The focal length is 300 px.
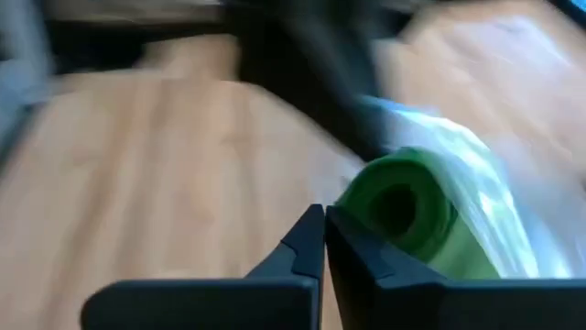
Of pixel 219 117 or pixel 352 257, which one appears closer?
pixel 352 257

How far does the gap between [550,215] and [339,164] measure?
0.615 feet

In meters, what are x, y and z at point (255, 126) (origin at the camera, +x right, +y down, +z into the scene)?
(-0.050, -0.045, 0.337)

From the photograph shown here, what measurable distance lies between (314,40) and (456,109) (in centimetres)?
28.6

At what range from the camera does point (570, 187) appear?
267 millimetres

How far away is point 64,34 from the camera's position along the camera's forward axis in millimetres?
410

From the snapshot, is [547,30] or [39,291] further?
[547,30]

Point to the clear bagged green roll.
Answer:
(413, 206)

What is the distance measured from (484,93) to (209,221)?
1.104 ft

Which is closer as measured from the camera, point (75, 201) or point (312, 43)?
point (312, 43)

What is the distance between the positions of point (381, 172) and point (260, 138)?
0.236 metres

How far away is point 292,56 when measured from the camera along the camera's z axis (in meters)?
0.112

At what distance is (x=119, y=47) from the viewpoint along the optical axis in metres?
0.443

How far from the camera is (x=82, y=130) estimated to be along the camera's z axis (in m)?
0.351

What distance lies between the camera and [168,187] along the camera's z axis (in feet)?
0.970

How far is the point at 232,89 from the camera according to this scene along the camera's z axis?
377mm

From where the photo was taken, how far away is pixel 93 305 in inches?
1.41

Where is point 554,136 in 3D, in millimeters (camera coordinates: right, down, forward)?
(262, -31, 301)
